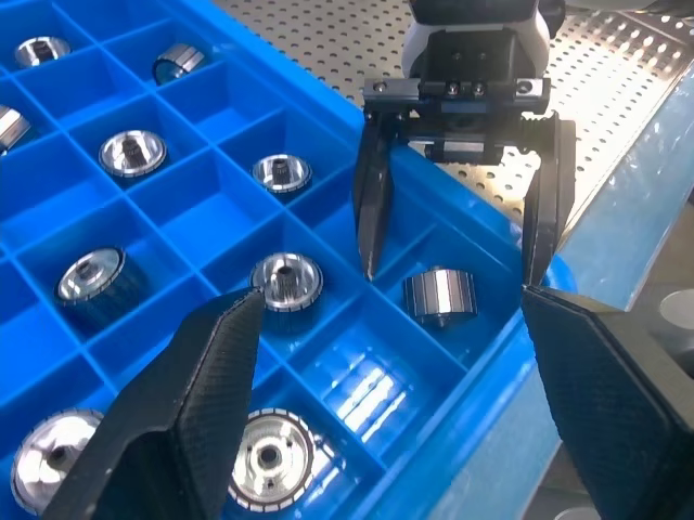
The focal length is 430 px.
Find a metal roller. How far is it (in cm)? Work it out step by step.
Location: (439, 295)
Edge pixels: (431, 268), (449, 323)
Span in pixels = √((449 - 431)² + (323 - 268)²) = 58 px
Physical span ≈ 2.9 cm
Depth = focal length × physical span / span in pixels = 430 × 2.9 / 58 = 21.5 cm
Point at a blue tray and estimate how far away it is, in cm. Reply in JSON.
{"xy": [401, 400], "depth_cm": 19.7}
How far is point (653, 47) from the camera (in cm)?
43.1
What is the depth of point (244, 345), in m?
0.09
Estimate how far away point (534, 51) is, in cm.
17.6
